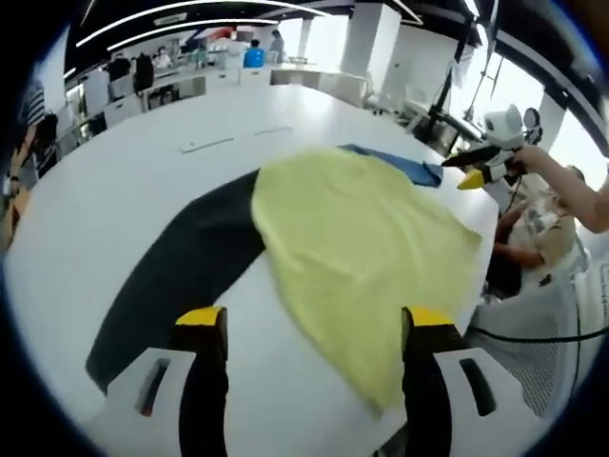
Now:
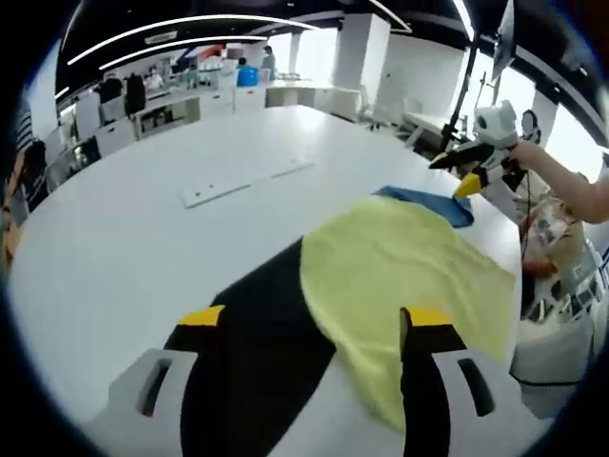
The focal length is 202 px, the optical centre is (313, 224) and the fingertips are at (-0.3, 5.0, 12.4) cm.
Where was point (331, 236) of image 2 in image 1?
[285, 170]
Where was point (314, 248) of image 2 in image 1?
[268, 176]
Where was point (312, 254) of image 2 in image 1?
[265, 180]
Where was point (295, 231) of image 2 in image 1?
[259, 168]
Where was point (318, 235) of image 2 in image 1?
[274, 168]
